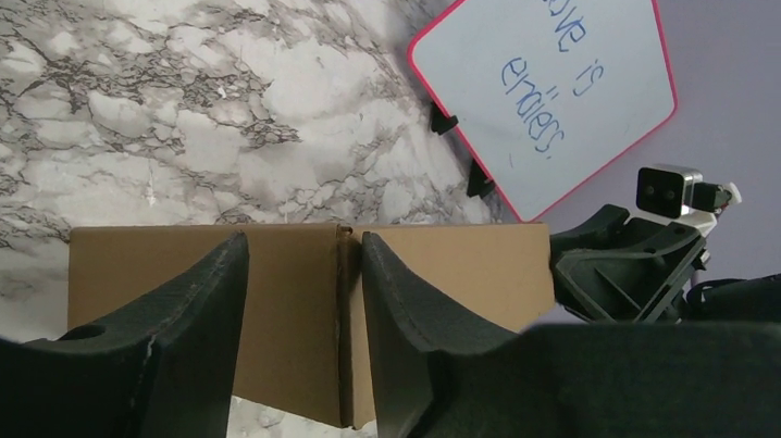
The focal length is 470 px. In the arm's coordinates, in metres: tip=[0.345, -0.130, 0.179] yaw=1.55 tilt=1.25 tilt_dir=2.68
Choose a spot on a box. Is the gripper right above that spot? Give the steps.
Box: at (302, 375)
Going straight down, the gripper lands at: (97, 248)
Error right in the image: about 0.011 m
Error up in the image: about -0.044 m
Image right, in the arm's axes = (cos(yaw), sin(yaw)) = (cos(1.55), sin(1.55)) = (0.021, 1.000)
Image up, in the arm's axes = (-sin(yaw), cos(yaw)) = (-1.000, 0.021)
Move = error right * image right + error up * image up = 0.011 * (0.021, 1.000) + (-0.044) * (-1.000, 0.021) = (0.044, 0.010) m
New position = tip + move = (0.345, -0.130) + (0.044, 0.010) = (0.389, -0.120) m
Length of the move = sqrt(0.044^2 + 0.010^2) = 0.045 m
Lined up (within 0.02 m)? 0.045 >= 0.02, so no
